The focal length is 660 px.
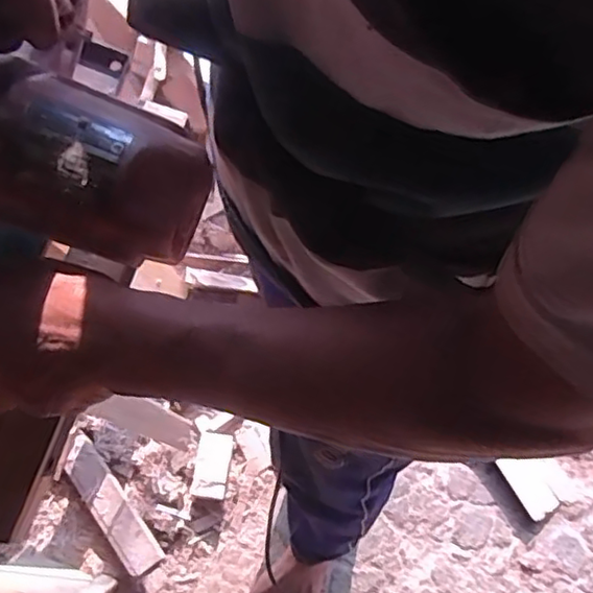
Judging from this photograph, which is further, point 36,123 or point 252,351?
point 36,123

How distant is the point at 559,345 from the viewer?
0.705ft

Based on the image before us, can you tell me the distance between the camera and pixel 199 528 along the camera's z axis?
1.15 m

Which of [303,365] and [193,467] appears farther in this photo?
[193,467]

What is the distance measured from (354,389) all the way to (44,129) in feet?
0.74

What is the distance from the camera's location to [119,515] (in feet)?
3.52

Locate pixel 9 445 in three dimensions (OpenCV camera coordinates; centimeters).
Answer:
(-19.4, 10.1, 44.2)

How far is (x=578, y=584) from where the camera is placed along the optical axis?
1.14 metres

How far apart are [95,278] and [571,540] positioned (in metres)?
1.09

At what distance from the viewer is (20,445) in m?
0.44

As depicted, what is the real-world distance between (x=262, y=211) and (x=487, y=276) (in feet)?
0.47

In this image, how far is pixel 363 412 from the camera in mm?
309

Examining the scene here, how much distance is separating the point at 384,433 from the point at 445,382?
3.7 centimetres

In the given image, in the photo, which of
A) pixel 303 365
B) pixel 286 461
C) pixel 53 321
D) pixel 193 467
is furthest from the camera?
pixel 193 467

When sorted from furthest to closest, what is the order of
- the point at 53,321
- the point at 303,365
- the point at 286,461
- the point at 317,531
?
the point at 317,531 → the point at 286,461 → the point at 53,321 → the point at 303,365

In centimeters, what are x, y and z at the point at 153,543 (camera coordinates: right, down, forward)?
(-23.6, 41.0, 106.6)

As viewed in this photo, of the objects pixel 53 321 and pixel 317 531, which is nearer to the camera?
pixel 53 321

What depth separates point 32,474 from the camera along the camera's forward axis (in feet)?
1.44

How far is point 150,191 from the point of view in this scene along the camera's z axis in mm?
386

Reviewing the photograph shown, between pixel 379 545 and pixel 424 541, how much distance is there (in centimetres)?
8.3

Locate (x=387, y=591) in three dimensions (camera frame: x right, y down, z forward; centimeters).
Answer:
(16.3, 52.7, 114.1)

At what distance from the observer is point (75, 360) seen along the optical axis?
38.1cm

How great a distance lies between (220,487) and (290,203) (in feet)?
2.71
